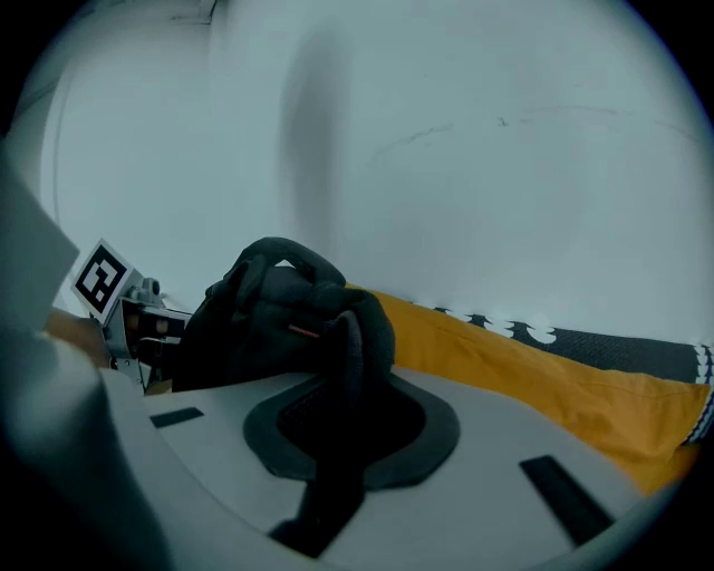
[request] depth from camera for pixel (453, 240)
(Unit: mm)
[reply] Roughly 234mm.
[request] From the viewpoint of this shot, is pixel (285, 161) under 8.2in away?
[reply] No.
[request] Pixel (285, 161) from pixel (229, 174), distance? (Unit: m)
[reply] Roughly 0.461m.
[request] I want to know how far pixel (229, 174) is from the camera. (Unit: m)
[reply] Roughly 0.560m.
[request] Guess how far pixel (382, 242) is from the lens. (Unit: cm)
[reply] Roughly 30.6cm.
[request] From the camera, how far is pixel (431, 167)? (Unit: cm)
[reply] Roughly 20.5cm.
